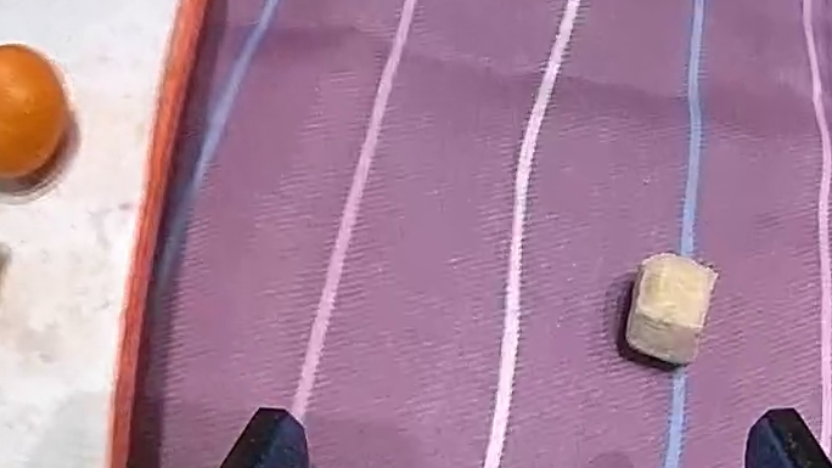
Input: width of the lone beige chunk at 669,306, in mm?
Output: roughly 19 mm
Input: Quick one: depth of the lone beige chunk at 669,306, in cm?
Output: roughly 16.7 cm
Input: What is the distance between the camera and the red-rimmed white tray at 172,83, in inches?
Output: roughly 6.4 in
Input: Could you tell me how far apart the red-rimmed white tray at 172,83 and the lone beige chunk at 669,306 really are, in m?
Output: roughly 0.130 m
